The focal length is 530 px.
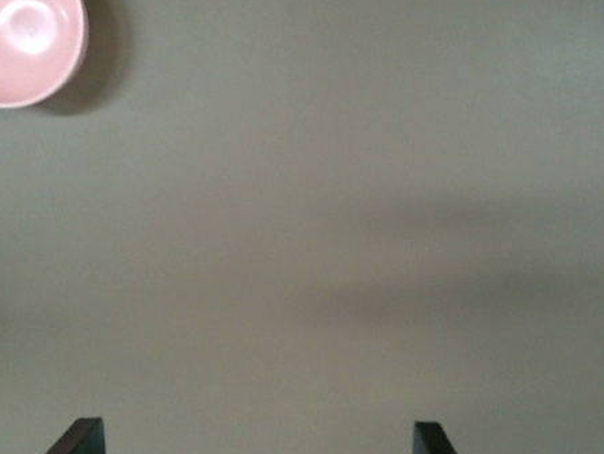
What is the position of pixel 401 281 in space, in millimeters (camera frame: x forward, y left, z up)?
(507, -96, -53)

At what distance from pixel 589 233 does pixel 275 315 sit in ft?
1.026

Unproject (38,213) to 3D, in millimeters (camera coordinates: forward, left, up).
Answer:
(490, 248, 13)

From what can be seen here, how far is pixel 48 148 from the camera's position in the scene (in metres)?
0.479

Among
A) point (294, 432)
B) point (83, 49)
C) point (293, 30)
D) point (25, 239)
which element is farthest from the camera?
point (294, 432)

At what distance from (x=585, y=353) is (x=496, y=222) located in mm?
169

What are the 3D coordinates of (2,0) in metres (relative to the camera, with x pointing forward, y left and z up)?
(0.441, 0.252, 0.190)

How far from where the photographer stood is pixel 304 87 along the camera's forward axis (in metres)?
0.471

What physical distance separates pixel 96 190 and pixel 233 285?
155 millimetres

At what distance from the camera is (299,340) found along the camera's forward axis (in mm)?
517

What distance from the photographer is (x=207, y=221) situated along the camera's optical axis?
0.492 m

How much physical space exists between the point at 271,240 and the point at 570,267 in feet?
0.958

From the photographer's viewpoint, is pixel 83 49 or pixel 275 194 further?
pixel 275 194

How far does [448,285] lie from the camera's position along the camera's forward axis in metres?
0.509

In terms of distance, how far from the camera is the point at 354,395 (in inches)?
20.86

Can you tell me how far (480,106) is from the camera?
18.82 inches

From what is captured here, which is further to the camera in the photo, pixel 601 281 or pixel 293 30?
pixel 601 281

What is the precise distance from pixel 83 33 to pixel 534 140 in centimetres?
39.9

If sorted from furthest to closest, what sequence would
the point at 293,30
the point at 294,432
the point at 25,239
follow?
the point at 294,432 > the point at 25,239 > the point at 293,30

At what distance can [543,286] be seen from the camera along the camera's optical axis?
512 mm

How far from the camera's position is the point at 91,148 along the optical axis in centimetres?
47.9

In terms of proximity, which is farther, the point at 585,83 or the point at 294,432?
the point at 294,432

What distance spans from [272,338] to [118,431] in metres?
0.192
